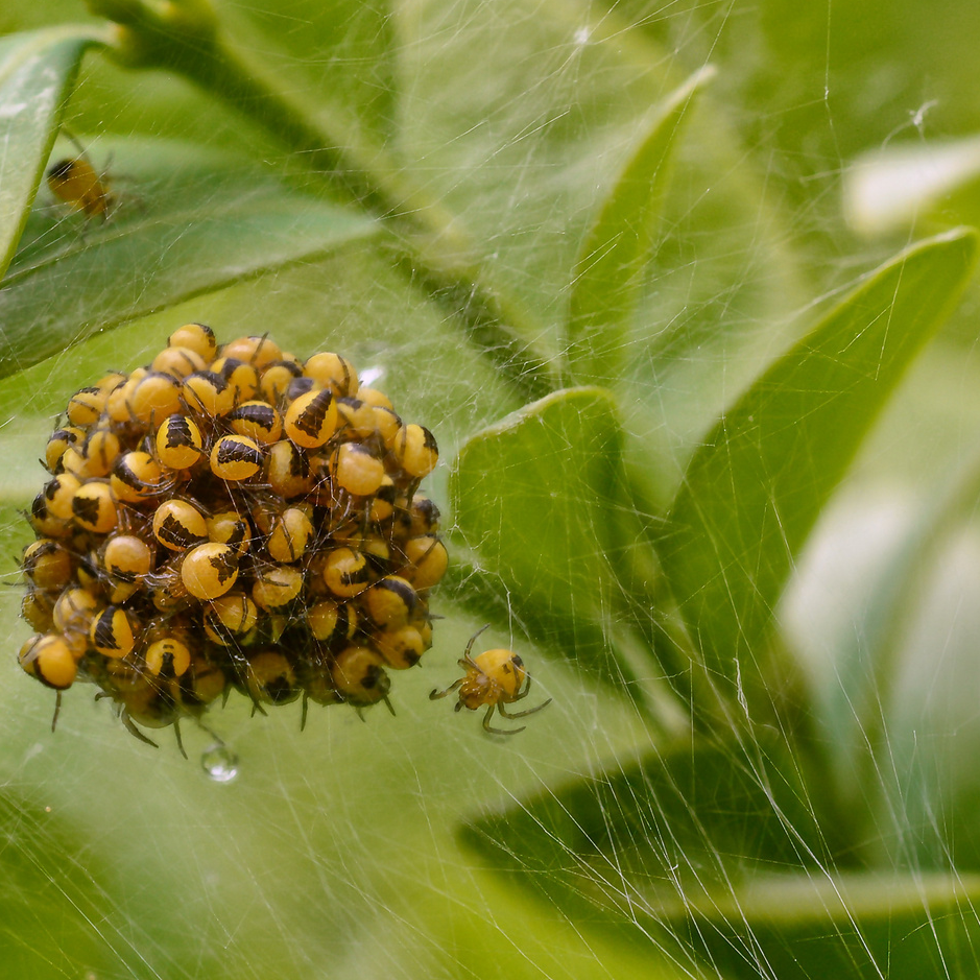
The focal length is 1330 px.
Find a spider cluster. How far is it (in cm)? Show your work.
Pixel: (231, 533)
Edge pixels: (27, 577), (430, 500)
Size in pixels = √((430 − 27)² + (577 − 500)²) = 410 px
Physical size ≈ 1.0 cm
Distance = focal length × physical size ÷ size in pixels = 1330 × 1.0 ÷ 410 = 3.2 cm
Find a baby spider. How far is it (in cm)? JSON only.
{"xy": [492, 685], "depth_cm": 3.6}
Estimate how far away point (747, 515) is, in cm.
3.7
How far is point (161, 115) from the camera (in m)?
0.040
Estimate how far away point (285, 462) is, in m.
0.032
